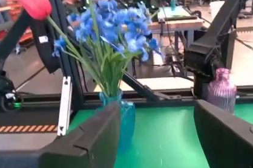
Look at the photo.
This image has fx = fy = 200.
<question>How far are the tips of the gripper jaws from the purple vase at (221, 91)?</question>
<answer>14.1 in.</answer>
<question>how far is the blue vase at (127, 120) off the gripper centerline, left or right?</question>
<answer>1.1 in to the left.</answer>
<question>the red tulip at (33, 0) relative to the jaws, all three axes please</question>
<answer>5.9 in to the left, 2.4 in up, 7.3 in forward.</answer>
<question>From the wrist camera's point of view, how high or low is the blue vase at (127, 120) relative to the gripper's aim?</question>
<answer>6.2 in down.</answer>
<question>how far in front of the tool tip is the blue vase at (127, 120), along the approach</question>
<answer>9.2 in.</answer>
